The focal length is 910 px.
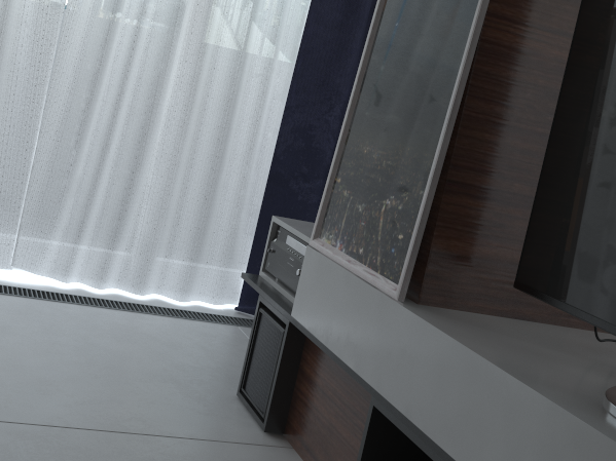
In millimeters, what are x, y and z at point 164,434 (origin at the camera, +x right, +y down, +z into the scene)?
(-350, 492, 2255)

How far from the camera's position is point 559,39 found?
192 centimetres

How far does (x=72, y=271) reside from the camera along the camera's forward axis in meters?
3.34

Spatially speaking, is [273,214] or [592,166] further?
[273,214]

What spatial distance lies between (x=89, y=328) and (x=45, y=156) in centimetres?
69

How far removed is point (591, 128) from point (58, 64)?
6.74 ft

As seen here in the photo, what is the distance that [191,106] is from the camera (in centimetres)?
336

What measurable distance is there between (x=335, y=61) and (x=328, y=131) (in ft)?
0.92

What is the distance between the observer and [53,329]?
2.84 metres

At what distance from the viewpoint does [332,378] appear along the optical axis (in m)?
2.24

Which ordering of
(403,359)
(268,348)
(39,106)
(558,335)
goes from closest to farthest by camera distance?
(403,359) → (558,335) → (268,348) → (39,106)

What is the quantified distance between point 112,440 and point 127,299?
4.23 feet

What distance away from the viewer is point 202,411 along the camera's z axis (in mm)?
2472

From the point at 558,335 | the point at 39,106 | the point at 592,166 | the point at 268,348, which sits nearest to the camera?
the point at 592,166

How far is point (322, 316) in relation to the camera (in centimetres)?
221

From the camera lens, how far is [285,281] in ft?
8.56

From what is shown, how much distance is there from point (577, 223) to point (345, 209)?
64cm

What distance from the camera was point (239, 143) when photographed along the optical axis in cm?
350

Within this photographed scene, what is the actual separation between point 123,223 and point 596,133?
2.05 meters

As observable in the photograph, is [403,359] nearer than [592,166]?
No

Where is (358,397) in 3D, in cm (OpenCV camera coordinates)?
(11, 37, 211)

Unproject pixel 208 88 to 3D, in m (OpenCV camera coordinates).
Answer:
(-0.38, -0.54, 3.42)

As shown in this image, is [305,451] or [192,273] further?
[192,273]
